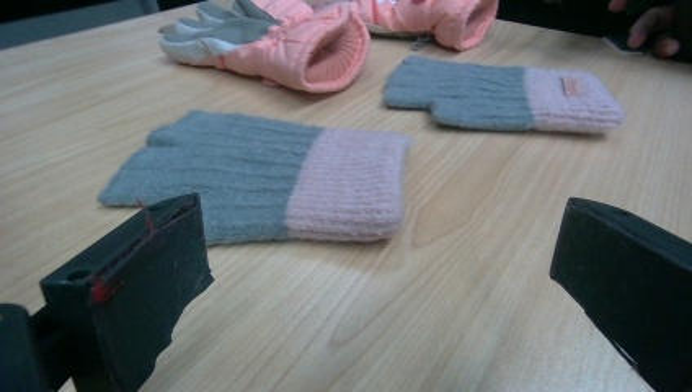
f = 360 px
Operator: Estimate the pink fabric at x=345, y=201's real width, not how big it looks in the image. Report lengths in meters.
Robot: around 0.054 meters
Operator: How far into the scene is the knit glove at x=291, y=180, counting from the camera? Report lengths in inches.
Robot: around 7.2 inches
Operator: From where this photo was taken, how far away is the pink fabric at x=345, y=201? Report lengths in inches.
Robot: around 6.5 inches
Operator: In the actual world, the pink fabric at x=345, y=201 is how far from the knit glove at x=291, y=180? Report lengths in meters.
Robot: around 0.035 meters
